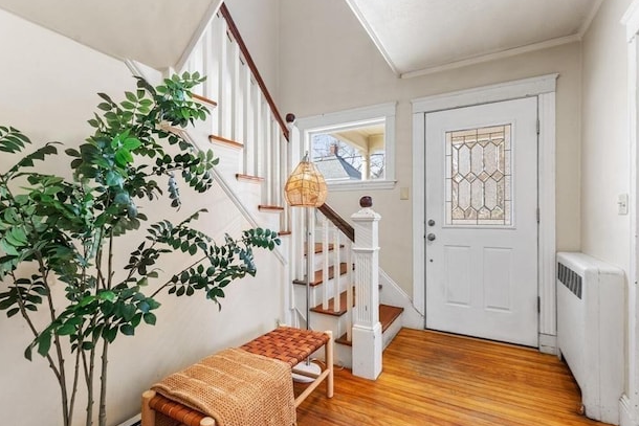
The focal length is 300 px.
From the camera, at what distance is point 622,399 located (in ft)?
5.11

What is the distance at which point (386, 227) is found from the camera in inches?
120

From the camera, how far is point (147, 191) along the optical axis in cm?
111

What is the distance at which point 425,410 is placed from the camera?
1.72m

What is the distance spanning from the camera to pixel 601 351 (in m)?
1.61

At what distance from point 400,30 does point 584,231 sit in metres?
2.03

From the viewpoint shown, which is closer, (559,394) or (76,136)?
(76,136)

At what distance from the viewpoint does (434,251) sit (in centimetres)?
282

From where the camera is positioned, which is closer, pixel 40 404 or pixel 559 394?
pixel 40 404

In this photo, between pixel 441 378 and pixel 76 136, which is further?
pixel 441 378

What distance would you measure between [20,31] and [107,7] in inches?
12.4

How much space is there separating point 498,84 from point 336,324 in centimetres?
239

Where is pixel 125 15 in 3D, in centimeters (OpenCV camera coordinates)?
(-83, -85, 131)

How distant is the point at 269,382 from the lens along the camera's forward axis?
4.47 ft

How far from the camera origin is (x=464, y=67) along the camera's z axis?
105 inches

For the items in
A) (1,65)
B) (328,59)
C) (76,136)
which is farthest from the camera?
(328,59)

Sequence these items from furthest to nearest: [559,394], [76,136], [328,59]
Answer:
1. [328,59]
2. [559,394]
3. [76,136]

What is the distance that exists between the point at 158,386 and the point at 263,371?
0.43 metres

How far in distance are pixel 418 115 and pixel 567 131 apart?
3.82 ft

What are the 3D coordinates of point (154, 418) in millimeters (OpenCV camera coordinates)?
(-688, 858, 1296)

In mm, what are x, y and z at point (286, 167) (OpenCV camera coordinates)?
(-264, -365, 2462)

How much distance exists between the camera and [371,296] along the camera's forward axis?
2080 mm

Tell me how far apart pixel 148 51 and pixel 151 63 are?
0.24ft
